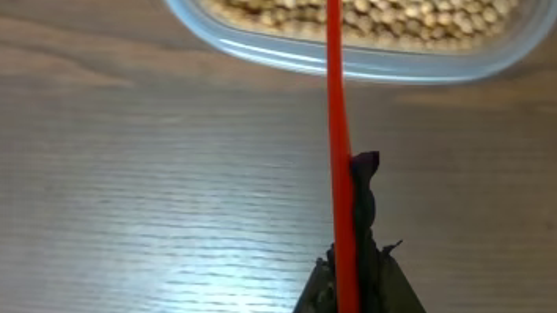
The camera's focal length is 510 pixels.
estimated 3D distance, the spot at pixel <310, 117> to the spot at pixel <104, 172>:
12 cm
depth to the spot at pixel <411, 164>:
27 cm
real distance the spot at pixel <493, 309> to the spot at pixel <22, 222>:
27 cm
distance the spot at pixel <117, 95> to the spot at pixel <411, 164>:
16 cm
